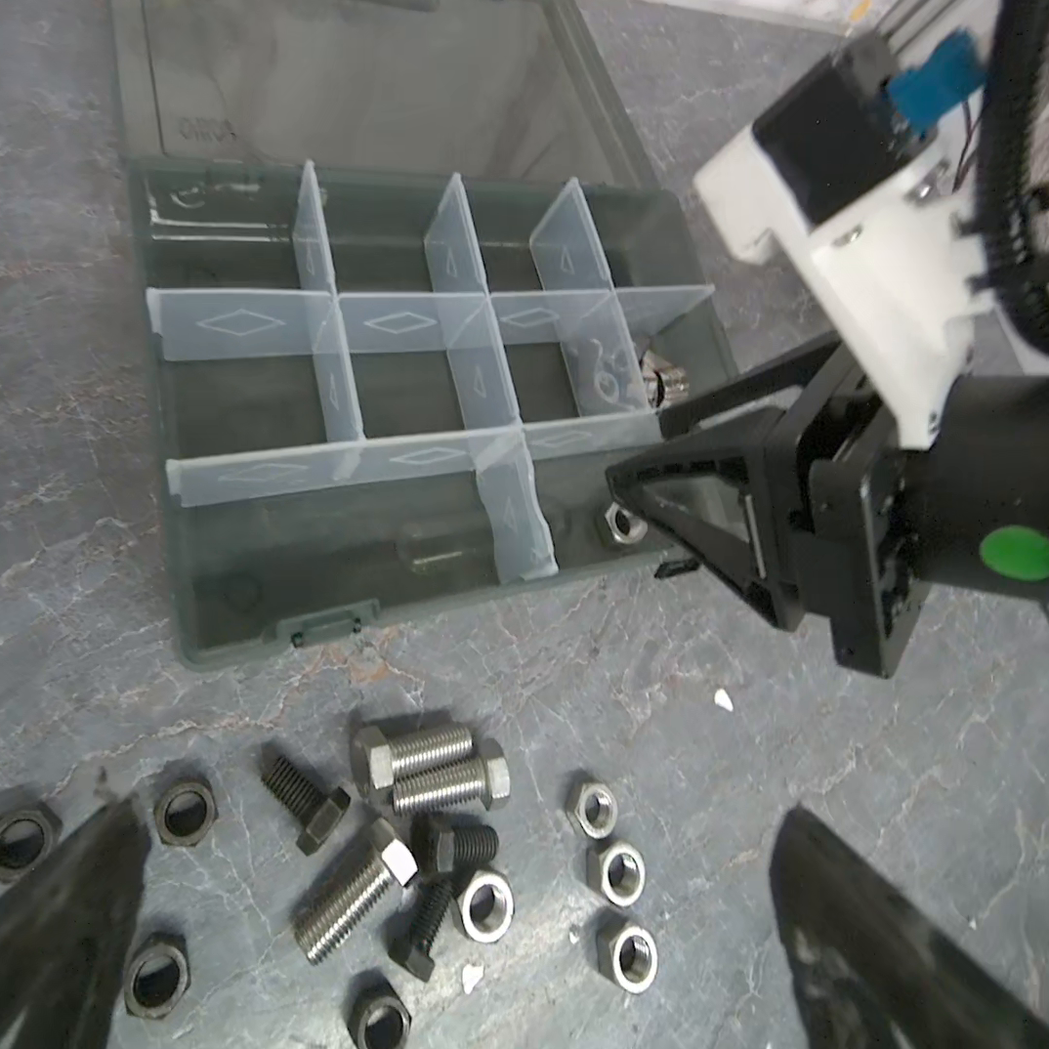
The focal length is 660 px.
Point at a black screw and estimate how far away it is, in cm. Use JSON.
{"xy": [315, 808], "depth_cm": 25.3}
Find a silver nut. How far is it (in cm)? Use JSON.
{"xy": [615, 865], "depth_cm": 30.5}
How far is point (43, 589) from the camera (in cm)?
25.6
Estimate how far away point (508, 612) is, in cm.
32.4
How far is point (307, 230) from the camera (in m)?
0.298
